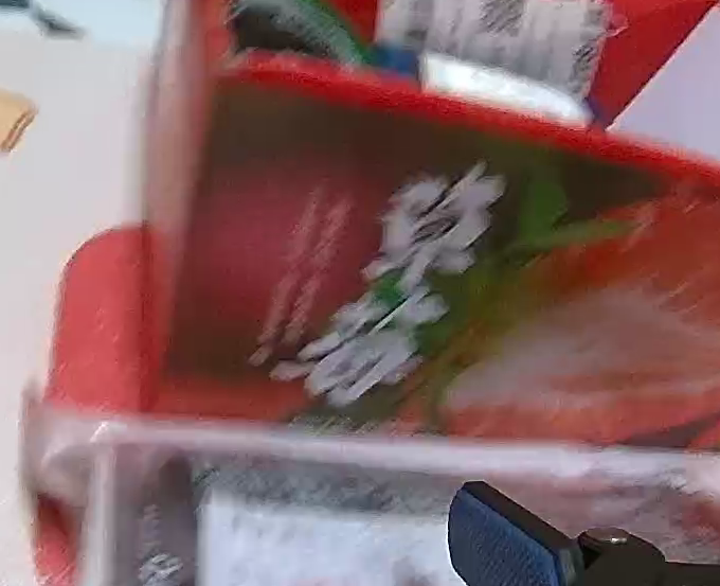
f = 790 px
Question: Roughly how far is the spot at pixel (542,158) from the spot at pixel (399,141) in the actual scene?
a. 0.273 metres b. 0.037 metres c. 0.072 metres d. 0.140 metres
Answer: b.

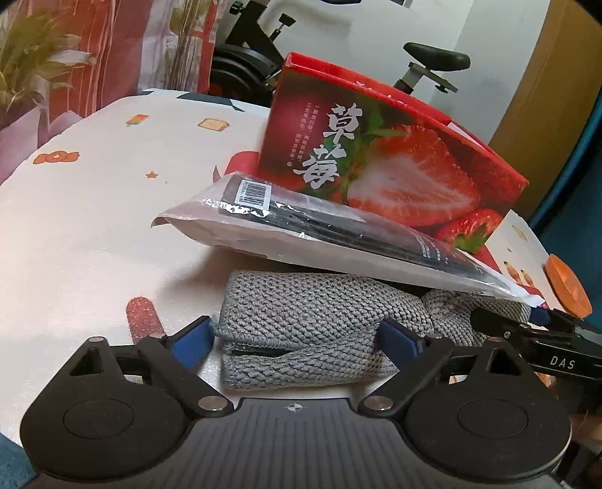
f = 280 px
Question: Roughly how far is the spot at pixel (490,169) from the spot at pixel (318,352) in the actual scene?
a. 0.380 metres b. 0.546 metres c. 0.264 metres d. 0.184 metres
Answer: c.

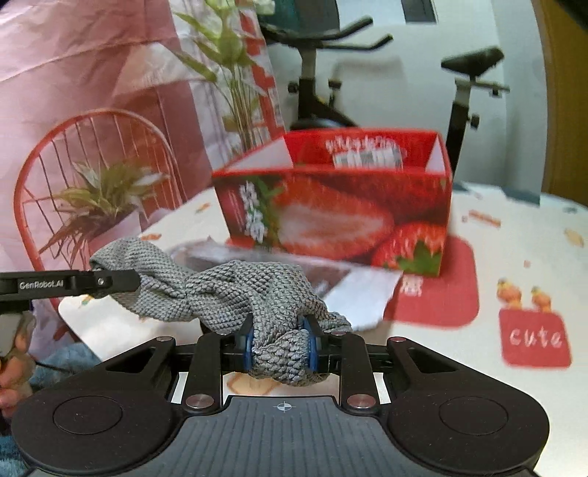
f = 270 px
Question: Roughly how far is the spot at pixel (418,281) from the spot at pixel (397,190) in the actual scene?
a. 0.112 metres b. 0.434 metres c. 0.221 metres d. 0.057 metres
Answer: a.

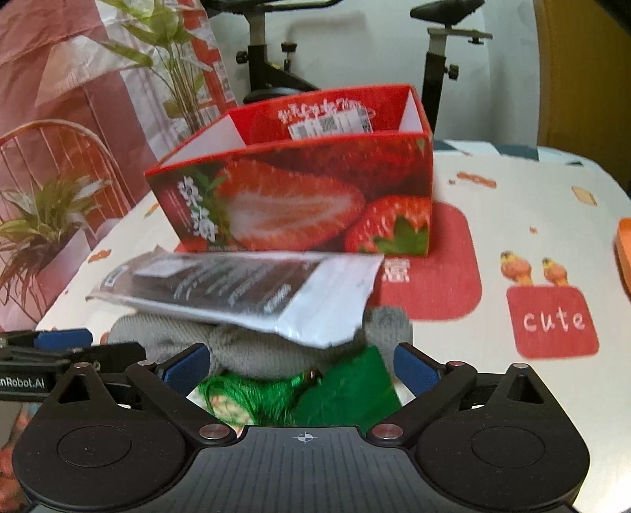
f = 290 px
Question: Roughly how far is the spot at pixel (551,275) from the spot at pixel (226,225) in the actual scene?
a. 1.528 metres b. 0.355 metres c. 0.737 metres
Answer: b.

